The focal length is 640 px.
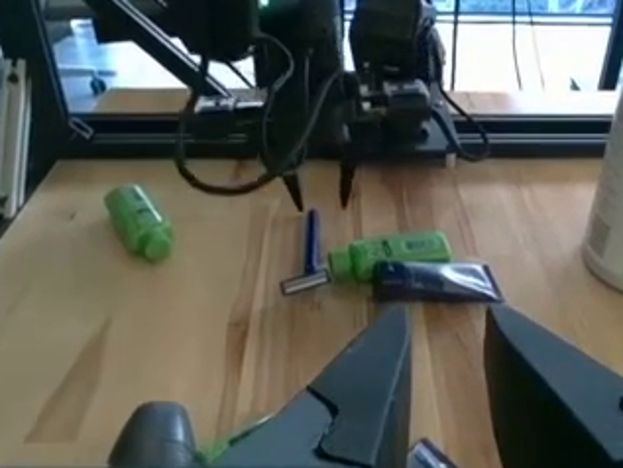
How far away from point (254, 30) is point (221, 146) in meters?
0.31

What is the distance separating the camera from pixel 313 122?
425 millimetres

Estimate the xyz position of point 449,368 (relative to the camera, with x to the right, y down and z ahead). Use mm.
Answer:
(97, 94, 438)

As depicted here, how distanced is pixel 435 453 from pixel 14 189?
453 mm

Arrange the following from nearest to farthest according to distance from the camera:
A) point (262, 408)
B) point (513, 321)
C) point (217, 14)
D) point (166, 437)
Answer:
point (513, 321), point (166, 437), point (217, 14), point (262, 408)

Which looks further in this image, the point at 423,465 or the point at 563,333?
the point at 563,333

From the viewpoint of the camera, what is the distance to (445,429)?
15.67 inches

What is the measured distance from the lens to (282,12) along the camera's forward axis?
0.40 meters

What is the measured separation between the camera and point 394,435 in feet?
0.24

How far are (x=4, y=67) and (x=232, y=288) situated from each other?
1.056ft

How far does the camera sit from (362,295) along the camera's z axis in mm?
504

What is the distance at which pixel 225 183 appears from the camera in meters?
0.65

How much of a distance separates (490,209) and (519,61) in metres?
2.70

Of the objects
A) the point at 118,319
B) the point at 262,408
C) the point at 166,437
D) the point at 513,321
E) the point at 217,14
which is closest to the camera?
the point at 513,321

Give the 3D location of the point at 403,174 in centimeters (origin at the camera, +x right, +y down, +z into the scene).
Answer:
(9.7, -6.2, 65.2)

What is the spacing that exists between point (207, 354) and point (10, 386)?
0.13m

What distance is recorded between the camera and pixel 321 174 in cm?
65.6

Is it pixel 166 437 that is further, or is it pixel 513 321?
pixel 166 437

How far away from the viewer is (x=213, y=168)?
2.199 ft

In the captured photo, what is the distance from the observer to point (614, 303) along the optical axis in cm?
48.2

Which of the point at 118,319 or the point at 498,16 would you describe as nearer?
the point at 118,319

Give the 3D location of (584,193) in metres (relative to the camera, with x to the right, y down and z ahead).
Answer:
(0.277, -0.041, 0.613)

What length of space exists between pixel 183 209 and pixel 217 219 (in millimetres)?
38
